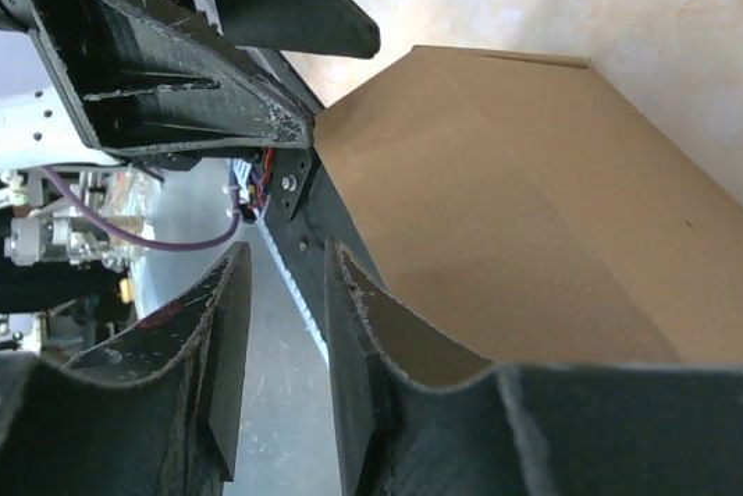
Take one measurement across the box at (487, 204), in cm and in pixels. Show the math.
Real size ≈ 13.3 cm
Edge pixels: (347, 204), (738, 204)
Size in pixels = 738 - 347 = 391 px
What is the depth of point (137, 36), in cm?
17.8
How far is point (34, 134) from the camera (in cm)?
42.2
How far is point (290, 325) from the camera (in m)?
0.462
